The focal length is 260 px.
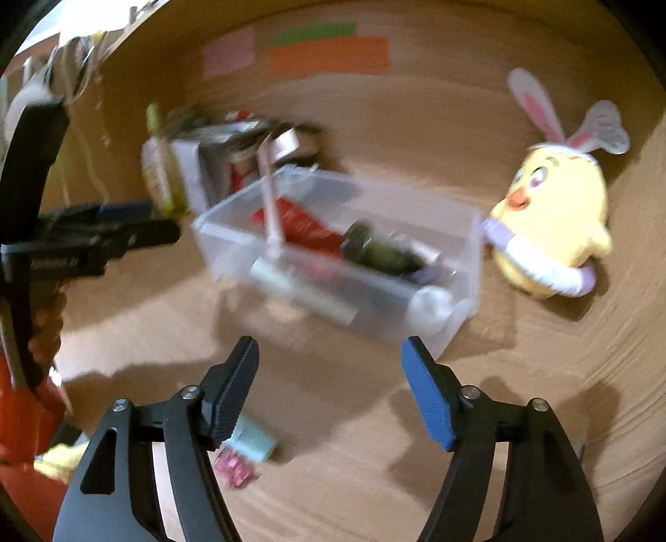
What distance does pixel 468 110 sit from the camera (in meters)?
0.257

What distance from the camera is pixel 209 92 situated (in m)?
0.402

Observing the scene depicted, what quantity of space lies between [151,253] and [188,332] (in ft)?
0.653

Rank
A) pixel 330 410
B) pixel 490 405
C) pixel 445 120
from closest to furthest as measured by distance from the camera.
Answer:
pixel 490 405 < pixel 330 410 < pixel 445 120

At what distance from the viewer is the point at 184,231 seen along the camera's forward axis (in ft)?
1.232

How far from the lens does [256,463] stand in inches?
5.52

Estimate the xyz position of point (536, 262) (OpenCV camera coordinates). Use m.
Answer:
(0.187, -0.013, 0.175)

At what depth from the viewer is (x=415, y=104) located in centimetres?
28.9

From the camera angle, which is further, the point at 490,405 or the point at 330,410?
the point at 330,410

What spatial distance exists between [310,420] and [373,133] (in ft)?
1.248

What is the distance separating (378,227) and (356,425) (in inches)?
9.44

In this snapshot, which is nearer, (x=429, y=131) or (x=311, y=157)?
(x=429, y=131)

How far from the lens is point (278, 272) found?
0.717 feet

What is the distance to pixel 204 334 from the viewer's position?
22.7 centimetres

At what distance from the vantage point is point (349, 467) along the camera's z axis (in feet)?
0.457

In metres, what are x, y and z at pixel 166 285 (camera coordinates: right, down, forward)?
(-0.204, 0.011, 0.279)

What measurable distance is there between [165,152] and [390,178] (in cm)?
37.8

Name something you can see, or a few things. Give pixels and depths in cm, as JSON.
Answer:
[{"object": "bin", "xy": [388, 306], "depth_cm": 17.7}]
